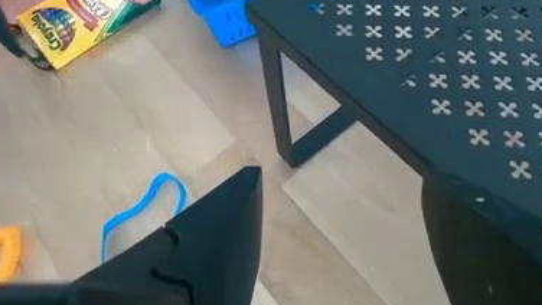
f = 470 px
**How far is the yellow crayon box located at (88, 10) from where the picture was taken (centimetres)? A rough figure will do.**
40 centimetres.

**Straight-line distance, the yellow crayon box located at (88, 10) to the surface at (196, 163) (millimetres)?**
177 millimetres.

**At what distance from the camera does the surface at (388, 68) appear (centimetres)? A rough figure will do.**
17 centimetres.

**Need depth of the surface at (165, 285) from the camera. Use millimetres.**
59 millimetres.

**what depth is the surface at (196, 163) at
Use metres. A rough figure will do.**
0.33 metres.

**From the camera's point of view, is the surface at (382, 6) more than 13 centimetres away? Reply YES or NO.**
YES.

